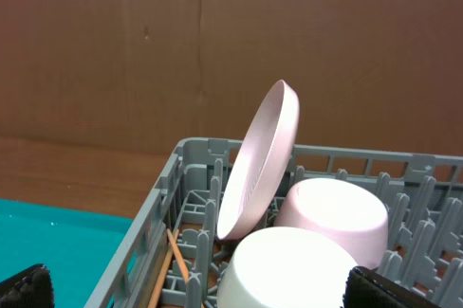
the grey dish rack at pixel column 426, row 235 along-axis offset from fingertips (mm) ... 168
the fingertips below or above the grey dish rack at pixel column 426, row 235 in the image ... below
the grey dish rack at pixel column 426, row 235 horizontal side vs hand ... right
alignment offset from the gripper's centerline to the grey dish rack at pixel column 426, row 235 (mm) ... right by 217 / down by 107
